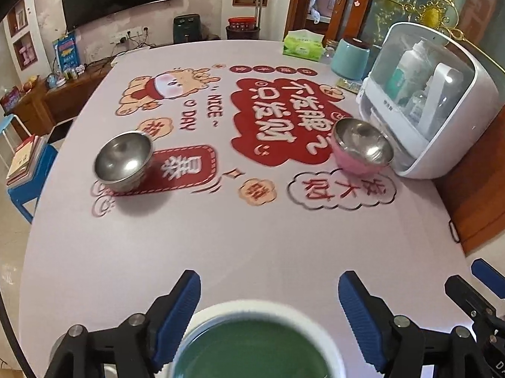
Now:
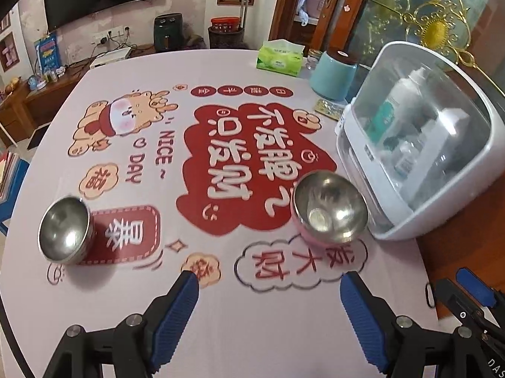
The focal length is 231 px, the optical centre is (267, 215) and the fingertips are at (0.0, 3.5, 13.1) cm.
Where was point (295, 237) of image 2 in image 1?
[336, 170]
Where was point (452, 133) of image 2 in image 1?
[448, 79]
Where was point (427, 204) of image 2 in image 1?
[438, 133]
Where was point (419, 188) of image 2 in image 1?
[431, 124]
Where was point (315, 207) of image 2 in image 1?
[350, 145]
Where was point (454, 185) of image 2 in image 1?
[455, 114]
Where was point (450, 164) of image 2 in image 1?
[450, 101]
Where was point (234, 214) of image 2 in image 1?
[283, 151]
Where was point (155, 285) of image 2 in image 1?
[215, 205]
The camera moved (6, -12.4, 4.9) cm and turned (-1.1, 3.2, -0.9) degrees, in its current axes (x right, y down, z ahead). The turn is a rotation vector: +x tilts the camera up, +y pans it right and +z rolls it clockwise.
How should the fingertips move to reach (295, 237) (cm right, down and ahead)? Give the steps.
In image 1: (336, 170)
Lens distortion: small
Without the rotation = (336, 170) rotated by (1.1, -3.2, 0.9) degrees = (323, 167)
Disparity in y = 167 - 237 = -70 px
Pixels from centre = 167 - 215 = -48 px
Depth = (focal length × move down - pixels from centre × move ahead) / disparity = (231 × (-12.4) - (-48) × 4.9) / (-70) = (-2864.4 - (-235.2)) / (-70) = -2629.2 / (-70) = 37.6 cm
Right of the camera ≈ 4.7 cm
Down from the camera ≈ 3.6 cm
Offset = (right, down, depth) - fingertips = (4.7, 3.6, 37.6) - (0.0, 3.5, 13.1) = (4.7, 0.1, 24.5) cm
Between the fingers? no
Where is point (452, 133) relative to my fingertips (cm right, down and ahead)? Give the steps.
In image 1: (448, 79)
Lens distortion: too large to triangulate
Depth by eye ≈ 19.7 cm
Right of the camera ≈ 22.4 cm
Down from the camera ≈ -9.9 cm
Offset = (right, down, depth) - fingertips = (22.4, -9.9, 19.7) - (0.0, 3.5, 13.1) = (22.4, -13.4, 6.6) cm
Between the fingers? no
